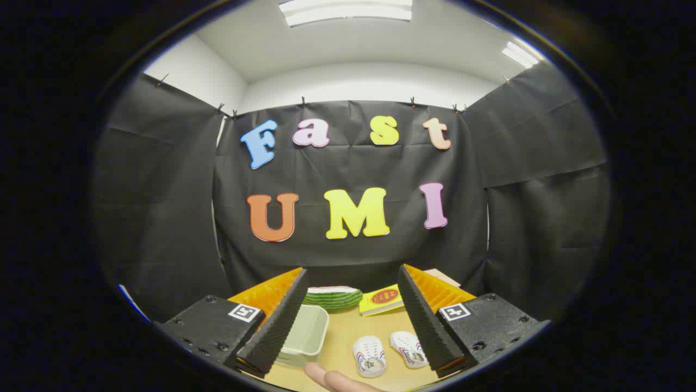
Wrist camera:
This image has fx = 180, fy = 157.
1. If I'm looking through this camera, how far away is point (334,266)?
About 88.8 cm.
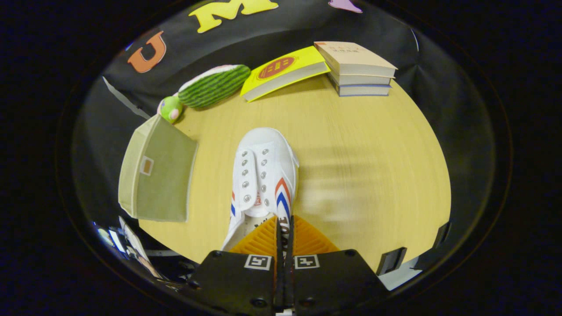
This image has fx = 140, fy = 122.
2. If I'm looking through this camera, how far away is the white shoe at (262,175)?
About 15.6 cm.
